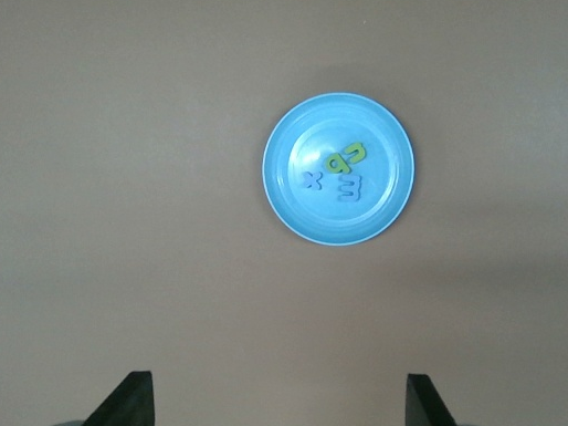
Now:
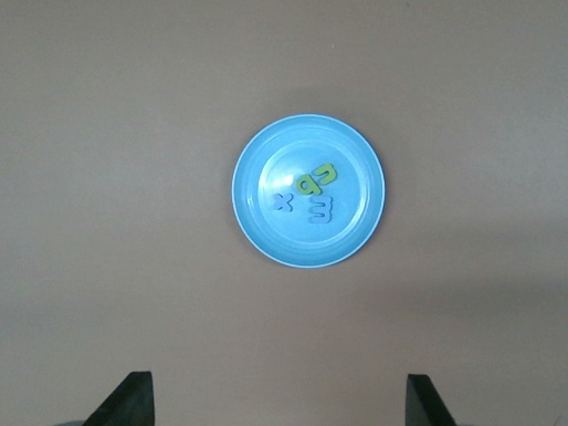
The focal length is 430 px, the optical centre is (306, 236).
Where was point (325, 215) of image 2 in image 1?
[354, 193]
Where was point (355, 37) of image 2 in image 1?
[388, 12]
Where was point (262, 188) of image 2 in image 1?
[292, 166]
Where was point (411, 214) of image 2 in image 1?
[440, 193]
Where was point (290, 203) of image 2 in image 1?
[319, 181]
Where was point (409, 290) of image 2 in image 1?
[435, 269]
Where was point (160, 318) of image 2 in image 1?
[193, 290]
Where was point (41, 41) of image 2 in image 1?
[76, 19]
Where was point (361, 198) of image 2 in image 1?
[390, 177]
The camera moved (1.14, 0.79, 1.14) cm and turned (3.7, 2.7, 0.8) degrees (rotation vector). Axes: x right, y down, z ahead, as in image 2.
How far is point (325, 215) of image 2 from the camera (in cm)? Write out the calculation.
Same point in image 1: (354, 193)
Lens distortion: small
Without the rotation = (354, 193) rotated by (-3.7, -2.7, -0.8) degrees = (333, 221)
Disparity in x = 333 - 325 = 8 px, too small to triangulate
Depth by eye ≈ 57.6 cm
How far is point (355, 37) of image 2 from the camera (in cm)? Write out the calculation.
Same point in image 1: (388, 12)
Lens distortion: small
Without the rotation = (388, 12) rotated by (-3.7, -2.7, -0.8) degrees = (362, 47)
Disparity in y = 47 - 37 = 10 px
Pixels from centre = 47 - 236 = -189 px
Depth = (focal length * move down - pixels from centre * move ahead) / disparity = (430 * 0.79 - (-189) * 1.14) / 10 = (339.7 - (-215.46)) / 10 = 555.16 / 10 = 55.5 cm
